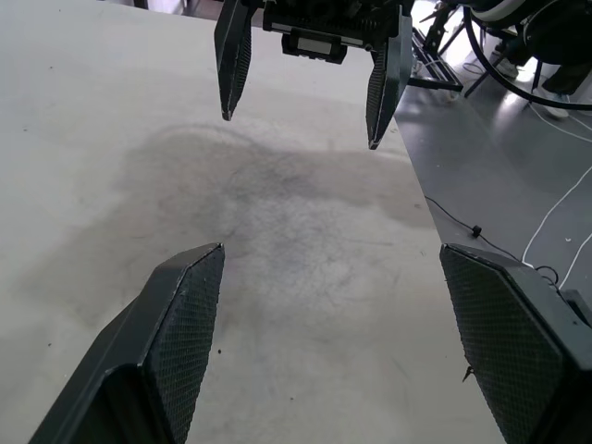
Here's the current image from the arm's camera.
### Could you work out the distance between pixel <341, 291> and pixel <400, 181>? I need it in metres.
0.153 m.

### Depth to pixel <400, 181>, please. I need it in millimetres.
361 mm.

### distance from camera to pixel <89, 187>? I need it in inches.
11.1 in.

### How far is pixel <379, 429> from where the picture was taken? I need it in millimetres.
202 mm.

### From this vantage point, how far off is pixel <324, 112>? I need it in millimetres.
420 mm.

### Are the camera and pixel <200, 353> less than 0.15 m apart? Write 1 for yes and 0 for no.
1

